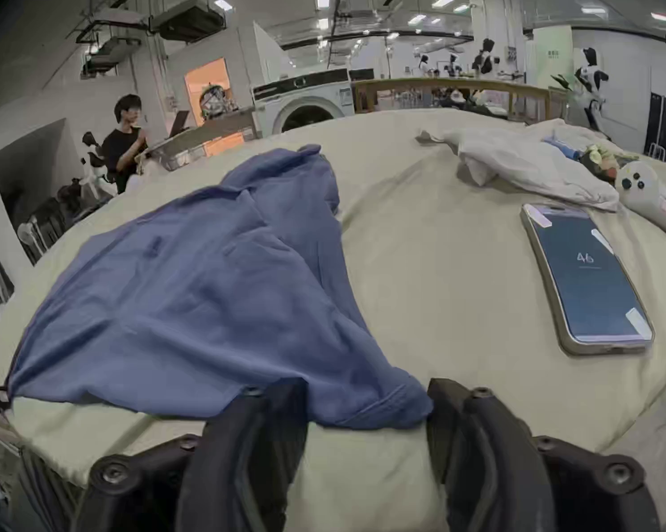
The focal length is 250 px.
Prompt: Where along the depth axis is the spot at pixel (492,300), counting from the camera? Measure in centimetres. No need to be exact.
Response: The distance from the camera to the spot at pixel (492,300) is 13cm.

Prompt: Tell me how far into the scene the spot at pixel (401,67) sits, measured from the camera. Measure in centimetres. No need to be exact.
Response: The spot at pixel (401,67) sits 608cm from the camera.

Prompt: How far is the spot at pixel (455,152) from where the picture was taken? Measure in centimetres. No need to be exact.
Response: The camera sees the spot at pixel (455,152) at a depth of 33cm.

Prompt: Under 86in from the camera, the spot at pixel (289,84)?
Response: yes

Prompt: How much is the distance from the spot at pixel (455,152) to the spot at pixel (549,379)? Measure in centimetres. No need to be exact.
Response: The direct distance between the spot at pixel (455,152) and the spot at pixel (549,379) works out to 35cm.

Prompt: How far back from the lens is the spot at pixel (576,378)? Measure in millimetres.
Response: In this image, the depth of the spot at pixel (576,378) is roughly 79mm.

